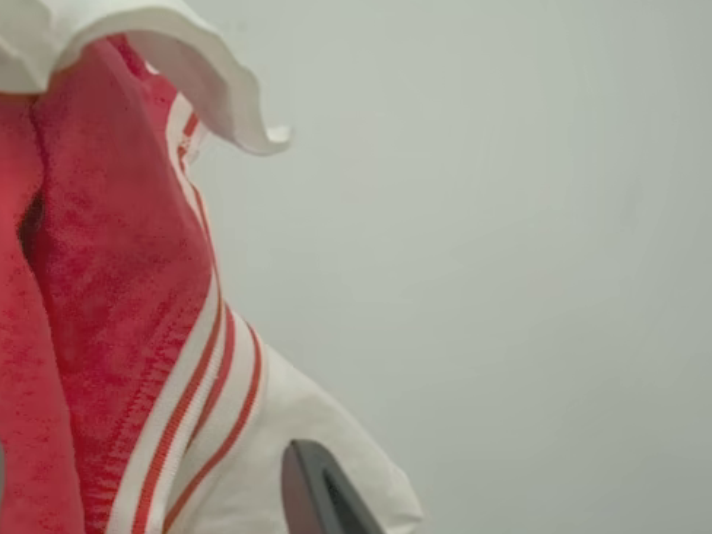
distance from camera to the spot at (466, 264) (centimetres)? The distance between the lens and the spot at (466, 264) is 59.5 cm.
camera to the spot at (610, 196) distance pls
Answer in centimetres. The camera is separated from the spot at (610, 196) by 56.3 cm.
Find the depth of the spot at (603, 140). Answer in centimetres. The camera sees the spot at (603, 140) at a depth of 55.6 cm.
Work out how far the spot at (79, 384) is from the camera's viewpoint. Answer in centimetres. The spot at (79, 384) sits 13.3 cm from the camera.
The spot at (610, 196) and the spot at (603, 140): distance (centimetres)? The spot at (603, 140) lies at a distance from the spot at (610, 196) of about 3.7 cm.
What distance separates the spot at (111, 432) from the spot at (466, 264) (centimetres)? distance from the spot at (111, 432) to the spot at (466, 264) is roughly 48.1 cm
